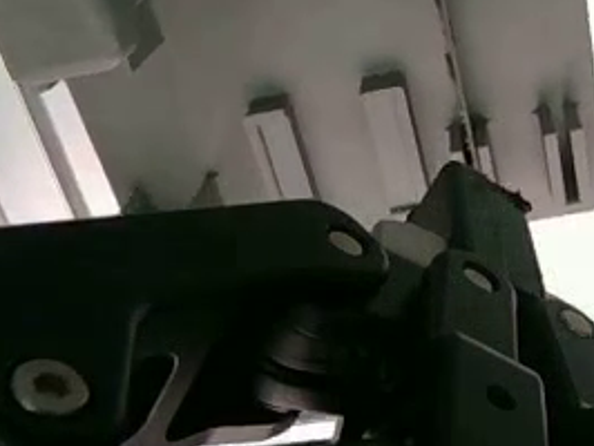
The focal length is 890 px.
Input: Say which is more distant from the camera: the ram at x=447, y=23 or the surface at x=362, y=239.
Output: ram at x=447, y=23
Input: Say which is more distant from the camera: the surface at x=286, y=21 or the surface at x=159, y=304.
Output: surface at x=286, y=21
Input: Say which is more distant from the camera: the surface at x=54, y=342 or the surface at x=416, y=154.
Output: surface at x=416, y=154
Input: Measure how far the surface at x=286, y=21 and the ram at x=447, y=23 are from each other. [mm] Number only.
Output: 61
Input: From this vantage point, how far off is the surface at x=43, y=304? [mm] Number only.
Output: 87
